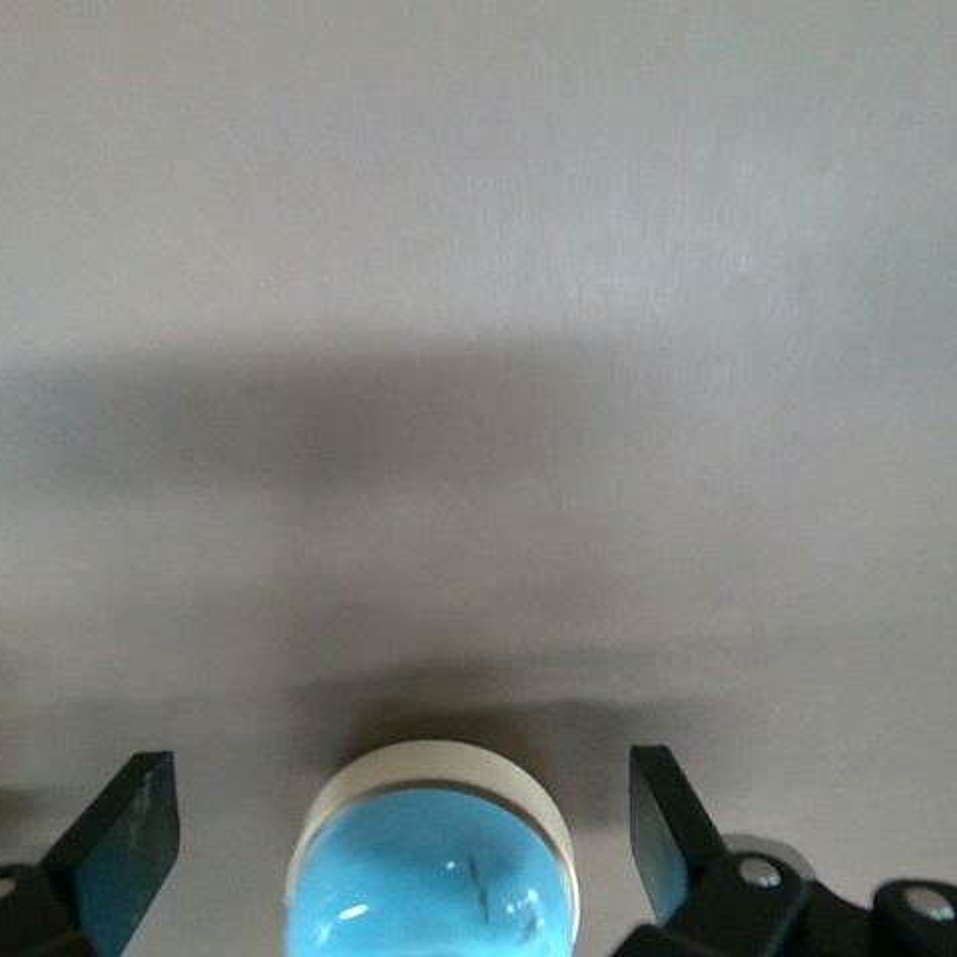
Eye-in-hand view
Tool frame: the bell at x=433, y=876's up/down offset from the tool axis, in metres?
0.013 m down.
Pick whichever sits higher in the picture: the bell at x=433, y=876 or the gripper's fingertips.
The gripper's fingertips.
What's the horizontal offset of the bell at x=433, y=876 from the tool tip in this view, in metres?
0.007 m right.
